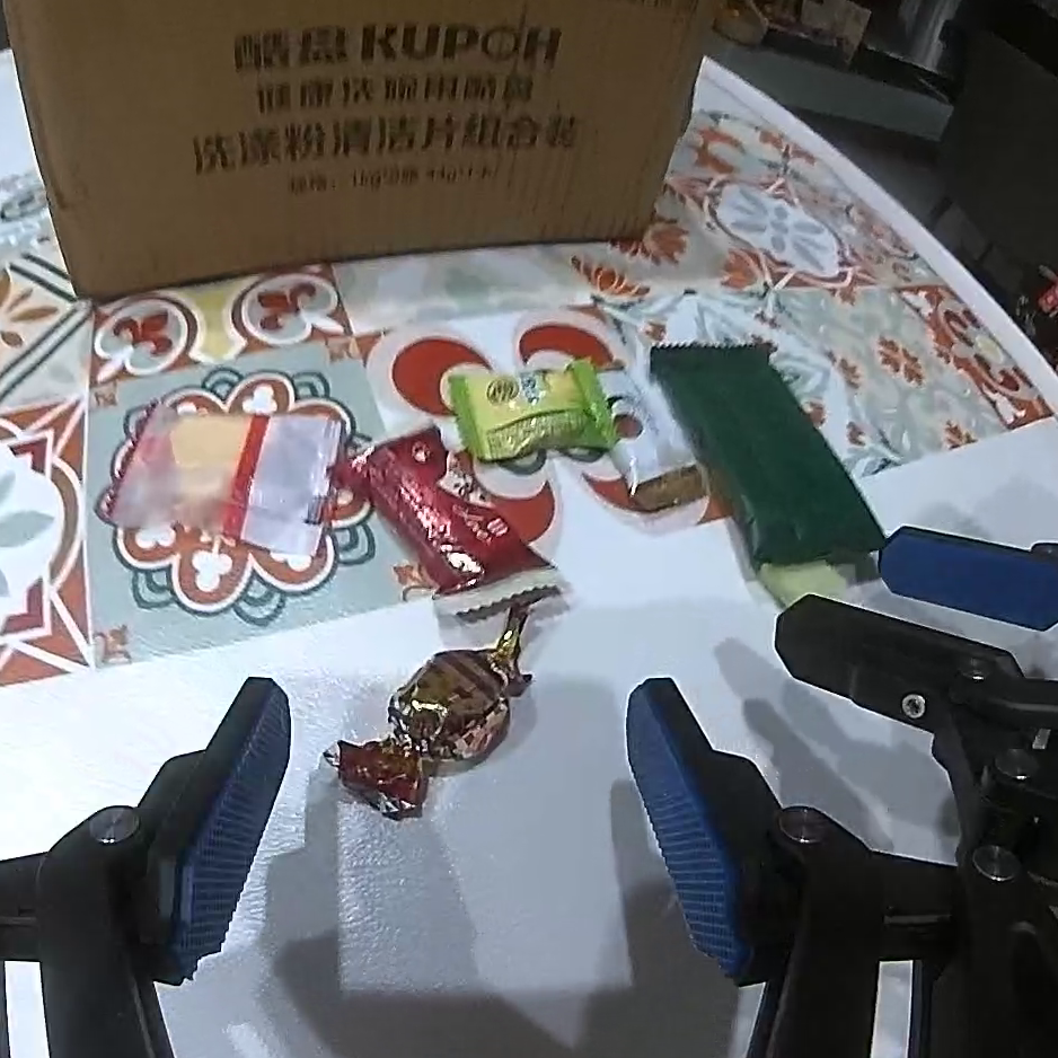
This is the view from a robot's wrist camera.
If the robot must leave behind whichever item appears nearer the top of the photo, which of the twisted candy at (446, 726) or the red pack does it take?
the twisted candy

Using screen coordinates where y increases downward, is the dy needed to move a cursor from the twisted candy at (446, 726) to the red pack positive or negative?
negative

